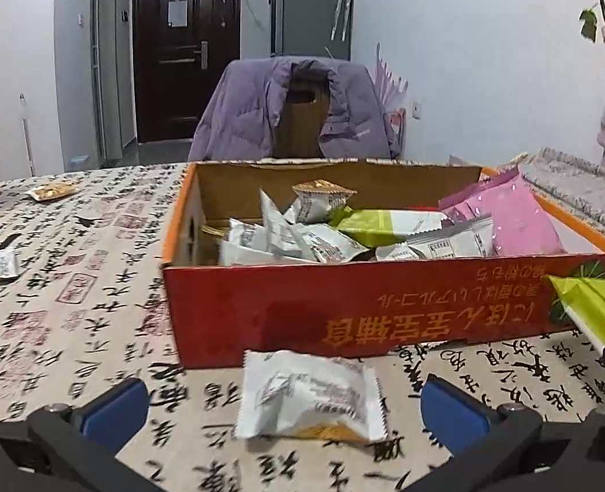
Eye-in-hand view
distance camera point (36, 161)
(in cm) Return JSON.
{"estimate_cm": 238.5}
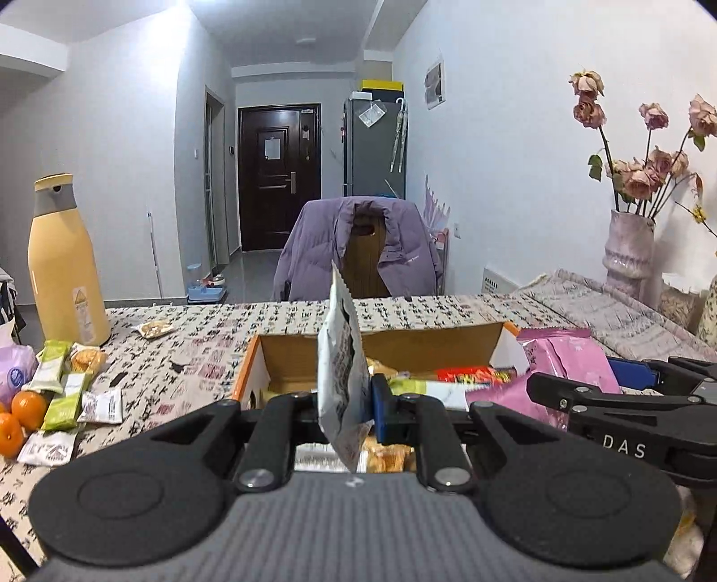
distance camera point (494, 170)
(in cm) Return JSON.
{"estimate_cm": 144.9}
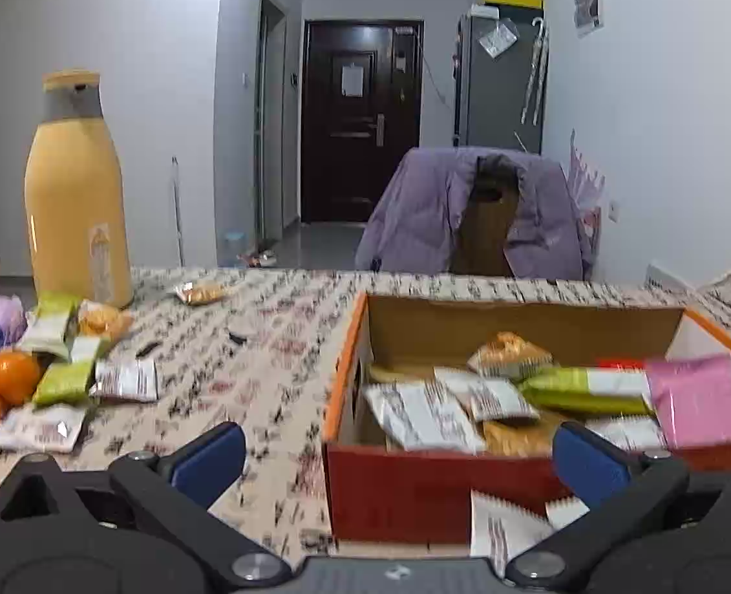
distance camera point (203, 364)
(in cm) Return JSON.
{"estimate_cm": 43.6}
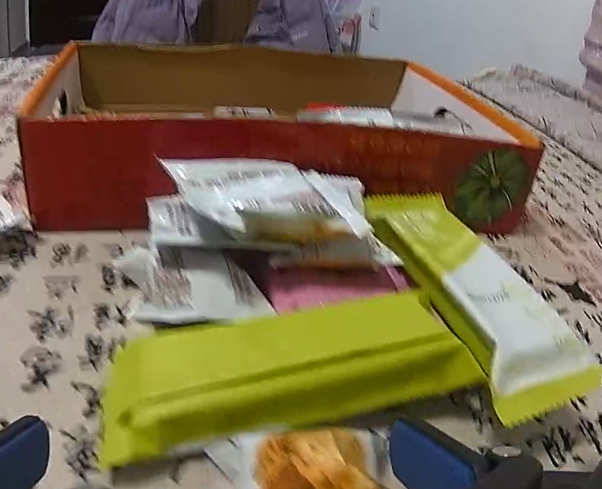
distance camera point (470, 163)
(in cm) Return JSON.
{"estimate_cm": 32.5}
